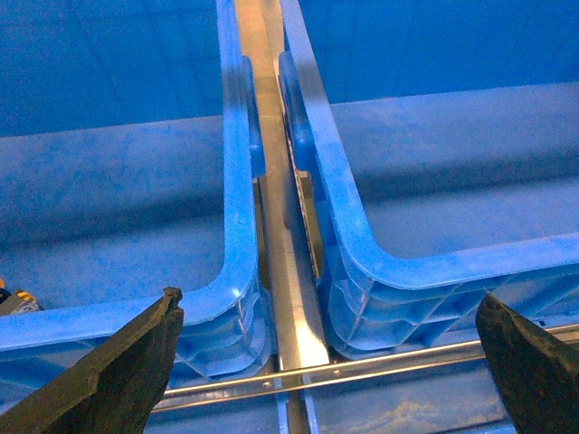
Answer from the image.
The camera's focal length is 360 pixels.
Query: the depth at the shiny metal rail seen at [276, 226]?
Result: Roughly 35.1 centimeters.
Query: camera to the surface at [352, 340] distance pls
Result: That's 26.3 centimeters.
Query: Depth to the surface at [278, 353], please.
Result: About 27.9 centimeters from the camera.
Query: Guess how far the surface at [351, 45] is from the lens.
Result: The depth is 39.3 centimeters.
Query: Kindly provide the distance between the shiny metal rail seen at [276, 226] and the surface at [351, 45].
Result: Close to 21.6 centimeters.
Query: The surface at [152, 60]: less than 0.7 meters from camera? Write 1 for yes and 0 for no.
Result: 1
